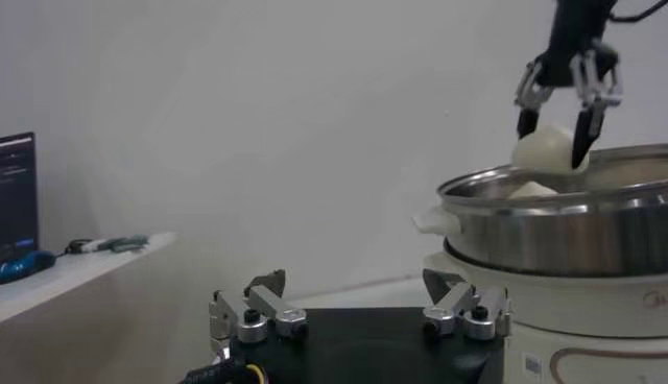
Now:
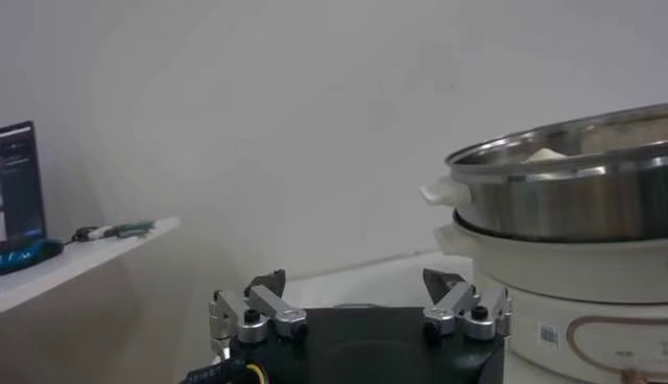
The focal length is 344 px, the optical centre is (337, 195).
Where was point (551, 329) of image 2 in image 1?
[535, 359]
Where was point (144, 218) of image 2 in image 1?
[138, 233]
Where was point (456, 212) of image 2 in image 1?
[446, 241]
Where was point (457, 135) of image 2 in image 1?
[450, 163]
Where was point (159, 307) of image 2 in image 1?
[147, 323]
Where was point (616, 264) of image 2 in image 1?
[597, 298]
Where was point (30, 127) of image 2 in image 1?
[31, 138]
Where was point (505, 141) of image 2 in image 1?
[495, 172]
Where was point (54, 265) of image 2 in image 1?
[48, 277]
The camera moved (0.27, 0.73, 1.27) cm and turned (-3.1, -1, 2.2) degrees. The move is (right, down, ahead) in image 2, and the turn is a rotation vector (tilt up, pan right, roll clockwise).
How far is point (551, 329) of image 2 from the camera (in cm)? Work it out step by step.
Match in image 1: (535, 359)
Lens distortion: small
With the camera's turn undone = (535, 359) rotated by (3.1, 1, -2.2) degrees = (544, 331)
Shift in x = 544 - 551 = -7 px, too small to triangulate
Depth: about 30.2 cm
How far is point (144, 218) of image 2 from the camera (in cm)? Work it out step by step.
Match in image 1: (138, 233)
Lens distortion: small
With the camera's turn undone = (138, 233) rotated by (3.1, 1, -2.2) degrees = (148, 221)
Shift in x = 148 - 144 = 4 px, too small to triangulate
Depth: about 77.9 cm
